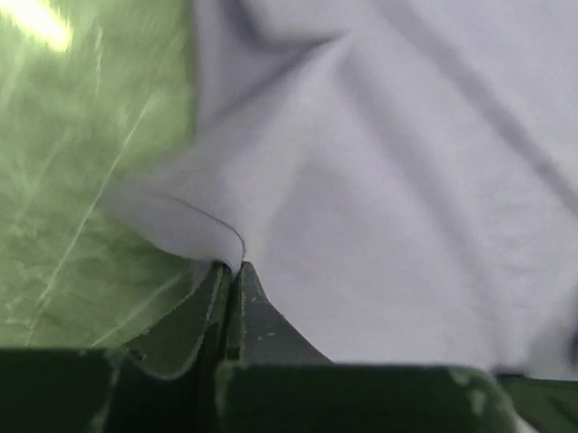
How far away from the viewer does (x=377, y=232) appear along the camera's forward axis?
26.5 cm

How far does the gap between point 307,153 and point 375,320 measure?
0.12 metres

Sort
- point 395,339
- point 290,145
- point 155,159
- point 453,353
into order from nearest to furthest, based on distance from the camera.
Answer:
point 155,159 < point 290,145 < point 395,339 < point 453,353

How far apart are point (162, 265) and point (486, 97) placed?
21.0cm

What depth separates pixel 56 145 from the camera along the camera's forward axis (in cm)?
17.5

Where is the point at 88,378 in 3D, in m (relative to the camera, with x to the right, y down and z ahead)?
(-0.014, 0.011, 0.031)

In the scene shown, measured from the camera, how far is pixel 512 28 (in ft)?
0.93

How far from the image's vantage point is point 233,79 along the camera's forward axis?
0.674 ft

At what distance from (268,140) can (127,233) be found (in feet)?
0.24

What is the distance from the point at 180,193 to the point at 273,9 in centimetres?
8.9

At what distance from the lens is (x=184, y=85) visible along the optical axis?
19.5 centimetres

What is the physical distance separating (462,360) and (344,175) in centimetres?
17.9

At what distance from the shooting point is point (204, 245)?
206 millimetres

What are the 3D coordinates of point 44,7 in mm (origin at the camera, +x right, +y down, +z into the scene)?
(-88, -75, 162)

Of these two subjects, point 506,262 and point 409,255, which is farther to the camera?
point 506,262

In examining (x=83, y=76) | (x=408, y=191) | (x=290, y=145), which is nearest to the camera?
(x=83, y=76)

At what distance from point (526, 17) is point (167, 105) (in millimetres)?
225

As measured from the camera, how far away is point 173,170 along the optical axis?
7.88 inches

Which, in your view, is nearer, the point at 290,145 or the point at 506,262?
the point at 290,145

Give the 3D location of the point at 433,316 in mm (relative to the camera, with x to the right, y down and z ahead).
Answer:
(92, 64, 309)

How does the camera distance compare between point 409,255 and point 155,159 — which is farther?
point 409,255

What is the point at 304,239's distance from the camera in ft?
0.80

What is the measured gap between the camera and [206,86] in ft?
0.66
